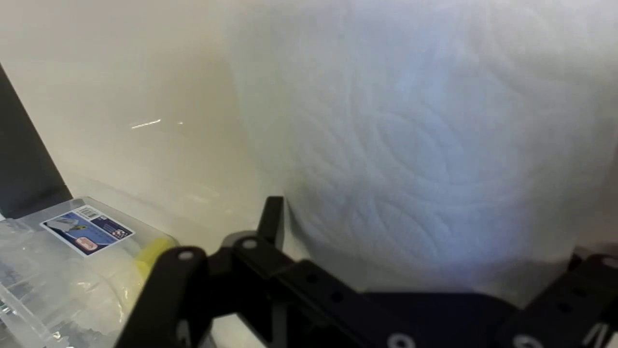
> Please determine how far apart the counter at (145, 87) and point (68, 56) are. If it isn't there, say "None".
0.083 metres
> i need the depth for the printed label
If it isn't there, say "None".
0.325 metres
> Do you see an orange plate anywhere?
no
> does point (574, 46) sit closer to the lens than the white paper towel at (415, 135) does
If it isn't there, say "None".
yes
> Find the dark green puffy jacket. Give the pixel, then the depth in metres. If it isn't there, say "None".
None
